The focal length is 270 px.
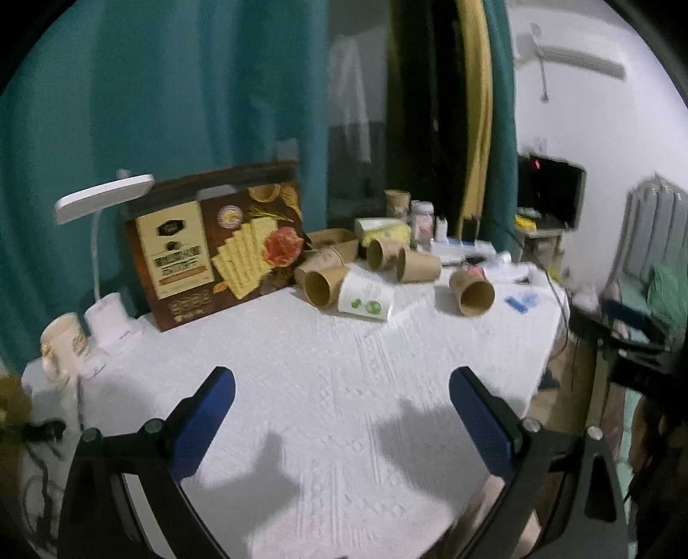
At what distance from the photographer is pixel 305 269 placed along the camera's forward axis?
49.6cm

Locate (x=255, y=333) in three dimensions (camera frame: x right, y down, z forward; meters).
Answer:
(-0.139, 0.065, 0.412)

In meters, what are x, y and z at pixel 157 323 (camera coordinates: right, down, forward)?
(-0.333, 0.054, 0.394)

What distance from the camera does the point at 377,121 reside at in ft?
3.911

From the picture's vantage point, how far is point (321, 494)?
19.5 cm

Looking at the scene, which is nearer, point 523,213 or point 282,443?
point 282,443

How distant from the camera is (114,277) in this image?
404mm

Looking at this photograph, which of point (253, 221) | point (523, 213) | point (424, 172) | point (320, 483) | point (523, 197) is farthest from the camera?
point (523, 197)

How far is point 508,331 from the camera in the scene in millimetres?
389

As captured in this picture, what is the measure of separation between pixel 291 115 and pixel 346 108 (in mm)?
1051

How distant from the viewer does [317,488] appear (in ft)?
0.660

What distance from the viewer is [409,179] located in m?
1.209

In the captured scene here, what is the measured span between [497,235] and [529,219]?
0.383 m

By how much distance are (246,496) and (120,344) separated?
1.183ft

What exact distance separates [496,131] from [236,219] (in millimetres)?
1099

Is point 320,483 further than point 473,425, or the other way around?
point 320,483

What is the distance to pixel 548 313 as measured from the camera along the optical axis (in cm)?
42.2
